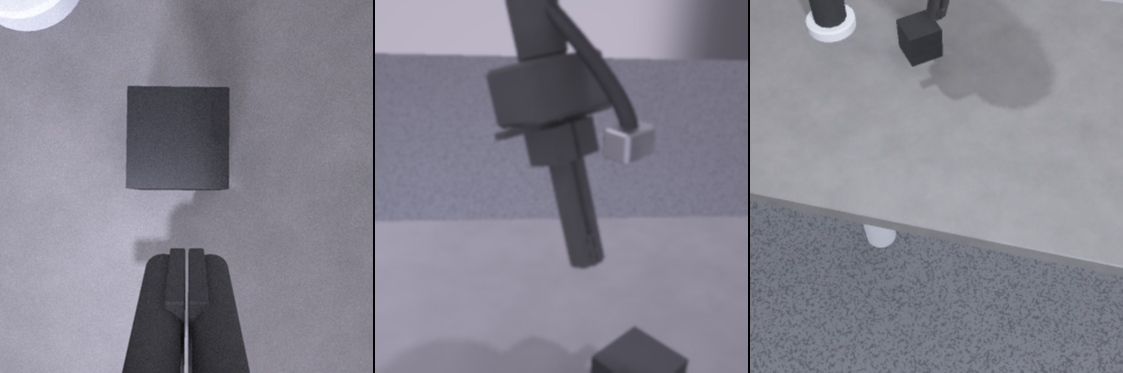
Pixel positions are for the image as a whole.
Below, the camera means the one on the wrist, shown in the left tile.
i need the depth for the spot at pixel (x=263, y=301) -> 23.4 cm
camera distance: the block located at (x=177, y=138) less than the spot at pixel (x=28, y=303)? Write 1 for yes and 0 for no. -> 1
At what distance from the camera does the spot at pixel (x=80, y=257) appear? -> 23.4 cm
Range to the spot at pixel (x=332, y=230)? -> 23.6 cm
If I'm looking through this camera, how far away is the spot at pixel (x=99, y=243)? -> 23.4 cm
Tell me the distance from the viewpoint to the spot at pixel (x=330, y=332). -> 23.3 cm
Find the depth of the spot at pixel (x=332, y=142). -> 23.8 cm
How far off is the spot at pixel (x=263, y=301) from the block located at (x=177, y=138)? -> 14.3 cm
